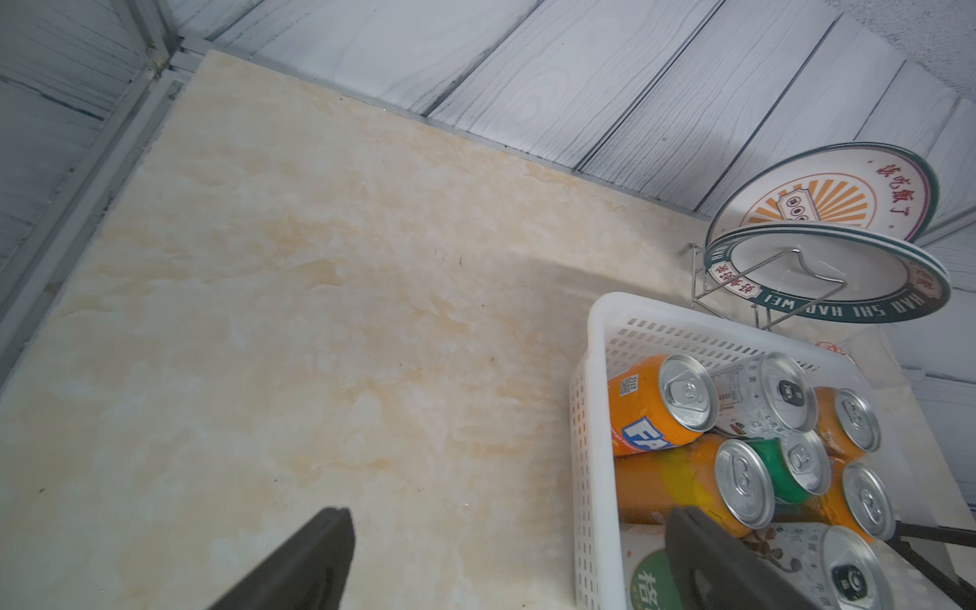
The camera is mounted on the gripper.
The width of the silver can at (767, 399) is 0.07m.
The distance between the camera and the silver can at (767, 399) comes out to 0.23m.
